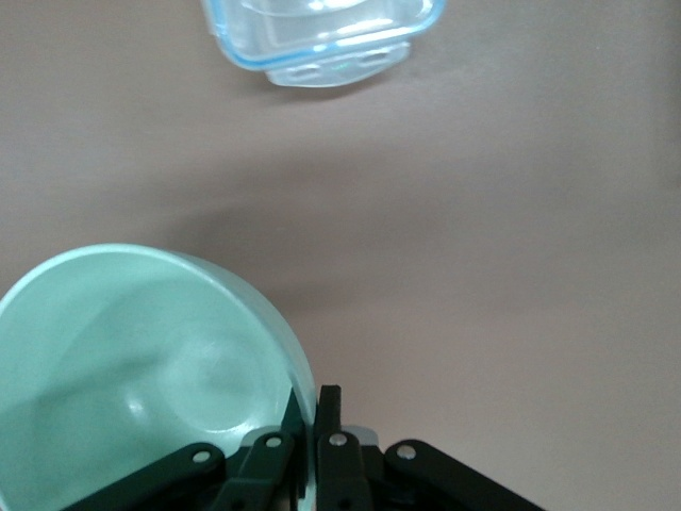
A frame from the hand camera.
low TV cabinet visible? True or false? false
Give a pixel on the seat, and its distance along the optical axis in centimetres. can't see any seat
Point to a green bowl, then give the depth in centimetres. (128, 362), 20.1 cm
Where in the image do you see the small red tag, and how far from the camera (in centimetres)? small red tag not visible
